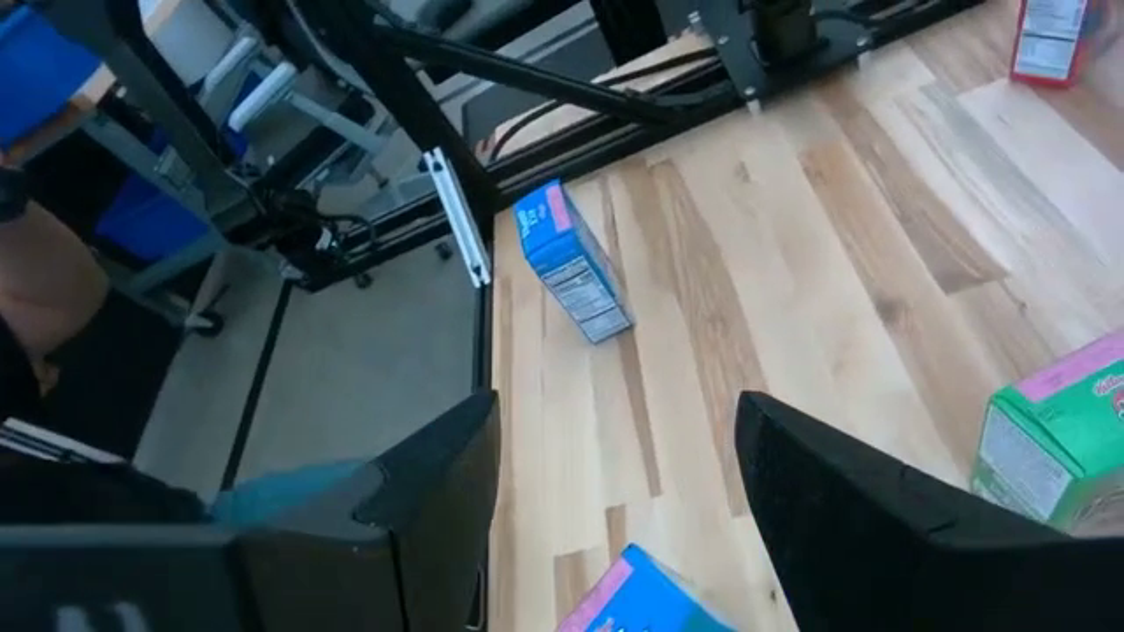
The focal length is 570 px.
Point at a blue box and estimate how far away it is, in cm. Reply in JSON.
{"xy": [564, 253], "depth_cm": 41.6}
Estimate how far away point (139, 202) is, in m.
2.369
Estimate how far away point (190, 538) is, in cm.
3.5
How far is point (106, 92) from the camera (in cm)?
199.8
